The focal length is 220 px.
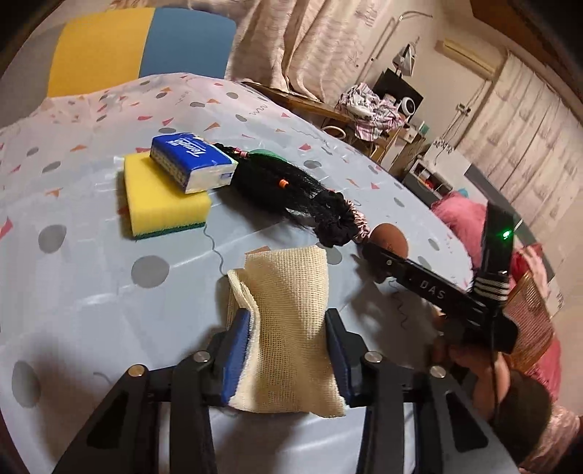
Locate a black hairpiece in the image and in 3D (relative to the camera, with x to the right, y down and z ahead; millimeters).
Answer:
(277, 186), at (-8, -61, 195)

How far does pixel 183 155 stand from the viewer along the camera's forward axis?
15.4cm

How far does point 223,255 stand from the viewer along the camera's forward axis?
17.7cm

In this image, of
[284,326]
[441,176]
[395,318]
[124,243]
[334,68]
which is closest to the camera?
[284,326]

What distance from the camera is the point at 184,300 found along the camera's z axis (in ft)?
0.451

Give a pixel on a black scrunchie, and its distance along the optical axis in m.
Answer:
(333,219), 0.234 m

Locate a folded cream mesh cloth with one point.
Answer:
[288, 288]

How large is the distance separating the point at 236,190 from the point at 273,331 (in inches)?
6.92

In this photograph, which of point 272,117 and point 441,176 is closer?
point 272,117

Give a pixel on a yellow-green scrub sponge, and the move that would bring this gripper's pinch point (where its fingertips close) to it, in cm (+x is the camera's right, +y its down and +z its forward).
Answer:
(160, 201), offset (-9.8, -7.7, 2.1)

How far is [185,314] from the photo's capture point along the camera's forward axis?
0.430ft

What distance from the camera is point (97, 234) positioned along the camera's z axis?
5.22 inches

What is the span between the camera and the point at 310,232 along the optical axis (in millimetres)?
242

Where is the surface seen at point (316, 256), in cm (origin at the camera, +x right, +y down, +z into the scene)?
(1.7, 0.1, 12.8)

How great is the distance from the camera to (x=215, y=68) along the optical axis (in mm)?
652

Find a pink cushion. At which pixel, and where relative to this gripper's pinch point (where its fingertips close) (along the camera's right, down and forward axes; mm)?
(463, 215), offset (807, -214, 649)

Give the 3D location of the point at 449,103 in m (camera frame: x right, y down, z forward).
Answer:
(1.984, -1.856, 1.707)

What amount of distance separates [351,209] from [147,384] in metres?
0.258

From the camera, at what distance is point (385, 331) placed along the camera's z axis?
18.0 centimetres

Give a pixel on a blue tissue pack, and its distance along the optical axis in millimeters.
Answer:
(193, 162), 153 millimeters

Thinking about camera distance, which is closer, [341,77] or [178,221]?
[178,221]

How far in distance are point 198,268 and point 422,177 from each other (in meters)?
2.720

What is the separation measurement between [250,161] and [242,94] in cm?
41.2
